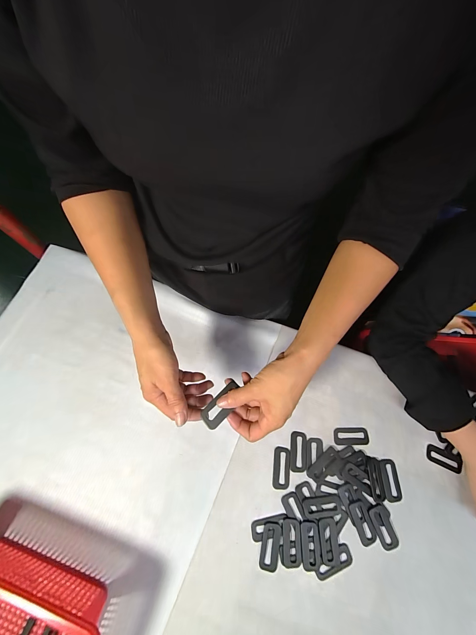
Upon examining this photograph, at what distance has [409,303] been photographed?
16.57 inches

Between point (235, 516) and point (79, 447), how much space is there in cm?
27.1

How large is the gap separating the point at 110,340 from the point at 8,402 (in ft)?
0.620

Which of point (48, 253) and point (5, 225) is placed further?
point (48, 253)

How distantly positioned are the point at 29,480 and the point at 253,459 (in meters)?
0.354

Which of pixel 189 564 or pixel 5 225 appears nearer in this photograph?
pixel 189 564

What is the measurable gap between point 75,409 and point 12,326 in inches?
8.28

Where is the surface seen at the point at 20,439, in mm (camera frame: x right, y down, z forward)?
(-358, 201, 407)

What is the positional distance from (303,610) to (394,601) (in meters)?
0.136

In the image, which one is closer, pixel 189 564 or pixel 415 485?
pixel 189 564

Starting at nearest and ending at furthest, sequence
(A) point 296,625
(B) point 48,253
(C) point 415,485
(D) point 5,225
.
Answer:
(A) point 296,625 → (C) point 415,485 → (D) point 5,225 → (B) point 48,253

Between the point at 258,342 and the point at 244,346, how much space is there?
2.9 centimetres

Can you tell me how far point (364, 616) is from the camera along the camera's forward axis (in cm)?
35.4

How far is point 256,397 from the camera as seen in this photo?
0.267 m

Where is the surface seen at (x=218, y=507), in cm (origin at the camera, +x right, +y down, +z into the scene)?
(-3.1, 29.6, 38.6)

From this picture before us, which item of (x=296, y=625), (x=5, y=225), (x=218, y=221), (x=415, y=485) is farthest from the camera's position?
(x=5, y=225)

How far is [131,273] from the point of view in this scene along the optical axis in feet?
0.962

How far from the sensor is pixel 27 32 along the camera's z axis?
0.140 meters

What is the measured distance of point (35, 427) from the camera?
0.414 meters

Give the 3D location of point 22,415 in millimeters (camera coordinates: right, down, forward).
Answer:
(-364, 165, 419)

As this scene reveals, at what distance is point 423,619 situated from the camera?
35.7 cm

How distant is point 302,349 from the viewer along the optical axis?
26.4 cm

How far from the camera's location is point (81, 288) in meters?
0.498
